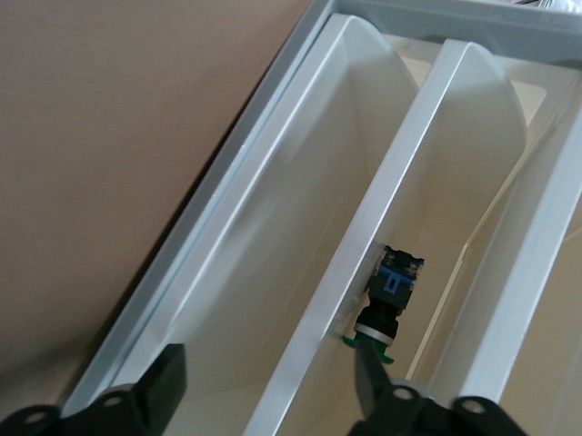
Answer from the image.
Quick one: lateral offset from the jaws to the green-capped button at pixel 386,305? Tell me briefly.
My estimate is 78 mm to the right.
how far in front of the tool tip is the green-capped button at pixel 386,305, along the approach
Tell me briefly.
91 mm in the pointing direction.
